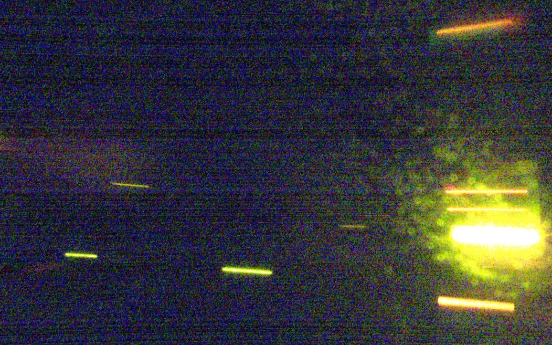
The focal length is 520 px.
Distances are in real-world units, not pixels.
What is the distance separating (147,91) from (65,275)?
14.6ft

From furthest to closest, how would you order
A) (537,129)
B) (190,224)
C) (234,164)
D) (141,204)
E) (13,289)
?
(13,289) > (141,204) > (190,224) > (234,164) > (537,129)

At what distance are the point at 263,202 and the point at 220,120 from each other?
3.71 ft

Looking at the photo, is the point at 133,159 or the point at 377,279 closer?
the point at 377,279

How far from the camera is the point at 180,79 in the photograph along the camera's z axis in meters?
6.56

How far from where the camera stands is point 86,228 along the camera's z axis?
8661 mm

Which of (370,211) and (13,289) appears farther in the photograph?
(13,289)

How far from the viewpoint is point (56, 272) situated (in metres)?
9.63

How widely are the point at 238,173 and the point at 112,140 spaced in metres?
2.26

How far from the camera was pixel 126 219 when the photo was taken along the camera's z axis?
7.18 meters

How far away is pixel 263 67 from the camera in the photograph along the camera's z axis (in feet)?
19.4

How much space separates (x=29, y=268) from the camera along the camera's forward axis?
823 cm

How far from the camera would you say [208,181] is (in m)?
6.98

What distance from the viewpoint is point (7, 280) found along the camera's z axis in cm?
871

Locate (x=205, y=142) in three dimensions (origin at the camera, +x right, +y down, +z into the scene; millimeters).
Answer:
(-868, -352, 6308)

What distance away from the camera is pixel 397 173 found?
4.96 m

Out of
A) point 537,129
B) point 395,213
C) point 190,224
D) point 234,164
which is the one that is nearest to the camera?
point 537,129

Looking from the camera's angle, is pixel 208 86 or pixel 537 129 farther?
pixel 208 86

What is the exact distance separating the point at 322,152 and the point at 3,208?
20.0 ft

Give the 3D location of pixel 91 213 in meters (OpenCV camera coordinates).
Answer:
(-2.75, 0.59, 7.50)

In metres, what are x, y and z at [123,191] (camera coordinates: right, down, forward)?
(-2.15, 0.25, 7.11)

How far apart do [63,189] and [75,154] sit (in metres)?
1.34

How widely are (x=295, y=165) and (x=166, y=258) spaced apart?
2238mm
